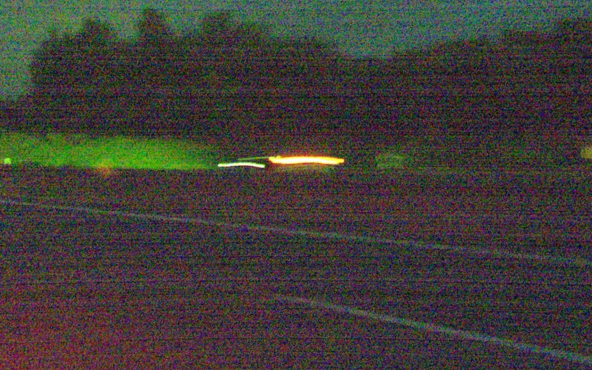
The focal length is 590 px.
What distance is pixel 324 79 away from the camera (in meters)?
44.4

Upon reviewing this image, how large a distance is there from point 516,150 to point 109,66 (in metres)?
41.7

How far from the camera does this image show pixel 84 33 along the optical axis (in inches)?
2348

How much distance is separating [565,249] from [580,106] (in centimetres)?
2707

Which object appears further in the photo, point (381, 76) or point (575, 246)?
point (381, 76)

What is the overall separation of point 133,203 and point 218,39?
3511cm

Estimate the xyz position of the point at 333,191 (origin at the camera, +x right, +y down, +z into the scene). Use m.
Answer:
(0.74, 0.12, 11.75)

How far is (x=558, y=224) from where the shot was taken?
895 centimetres

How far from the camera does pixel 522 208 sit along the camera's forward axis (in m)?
9.40

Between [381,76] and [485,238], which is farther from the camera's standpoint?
[381,76]

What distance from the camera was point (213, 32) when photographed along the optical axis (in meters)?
51.1

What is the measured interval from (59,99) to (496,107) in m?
48.4

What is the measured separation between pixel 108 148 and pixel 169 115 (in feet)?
27.2

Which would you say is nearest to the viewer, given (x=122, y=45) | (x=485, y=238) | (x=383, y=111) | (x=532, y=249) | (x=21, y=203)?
(x=532, y=249)

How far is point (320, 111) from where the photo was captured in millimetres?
44804

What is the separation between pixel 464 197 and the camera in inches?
392

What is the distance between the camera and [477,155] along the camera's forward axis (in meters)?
33.6

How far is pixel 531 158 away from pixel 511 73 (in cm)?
459

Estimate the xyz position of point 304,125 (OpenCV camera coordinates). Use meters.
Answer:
(0.70, -4.62, 46.95)

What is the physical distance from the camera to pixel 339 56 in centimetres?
4553

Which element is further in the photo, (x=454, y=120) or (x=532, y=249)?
(x=454, y=120)

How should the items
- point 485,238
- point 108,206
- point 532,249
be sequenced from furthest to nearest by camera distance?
1. point 108,206
2. point 485,238
3. point 532,249

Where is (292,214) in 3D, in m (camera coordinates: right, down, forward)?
(-0.08, 0.58, 12.26)
